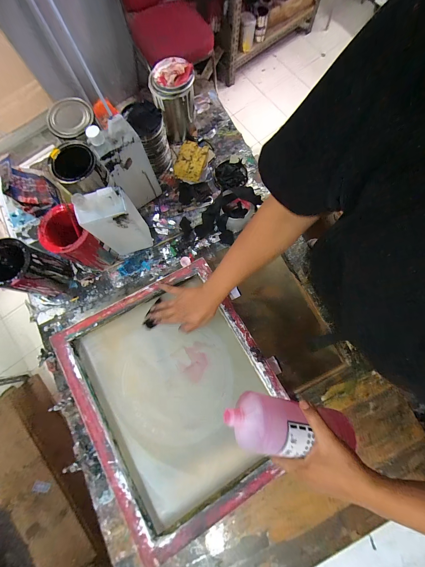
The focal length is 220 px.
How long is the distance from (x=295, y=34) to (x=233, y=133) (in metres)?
1.905

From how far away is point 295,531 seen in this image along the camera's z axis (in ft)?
1.596

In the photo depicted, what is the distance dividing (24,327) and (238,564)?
1603mm

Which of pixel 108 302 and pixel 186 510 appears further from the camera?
pixel 108 302

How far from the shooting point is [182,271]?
56.9 centimetres

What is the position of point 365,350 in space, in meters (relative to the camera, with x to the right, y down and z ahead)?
(0.375, 0.163, 0.546)

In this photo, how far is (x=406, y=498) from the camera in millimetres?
273

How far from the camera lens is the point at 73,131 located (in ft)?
1.686

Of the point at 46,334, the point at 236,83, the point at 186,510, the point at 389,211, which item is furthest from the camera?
the point at 236,83

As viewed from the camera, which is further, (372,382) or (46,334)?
(46,334)

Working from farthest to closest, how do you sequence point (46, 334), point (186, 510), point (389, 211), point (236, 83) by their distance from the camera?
point (236, 83)
point (46, 334)
point (389, 211)
point (186, 510)

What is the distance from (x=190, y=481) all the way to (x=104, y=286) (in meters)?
0.499

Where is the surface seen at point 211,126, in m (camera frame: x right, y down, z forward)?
(-0.002, -0.491, 0.697)

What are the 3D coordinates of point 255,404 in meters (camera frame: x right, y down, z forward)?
(0.066, 0.186, 0.341)

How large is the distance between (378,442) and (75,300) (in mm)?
823

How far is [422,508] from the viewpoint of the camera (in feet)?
0.868

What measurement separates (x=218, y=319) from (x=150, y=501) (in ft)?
1.321

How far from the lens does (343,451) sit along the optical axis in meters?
0.314

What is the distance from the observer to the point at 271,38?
161.8 cm

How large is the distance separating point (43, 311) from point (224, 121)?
772mm

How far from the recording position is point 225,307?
1.806 ft

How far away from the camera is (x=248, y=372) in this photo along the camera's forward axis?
0.537m

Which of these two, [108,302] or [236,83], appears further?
[236,83]
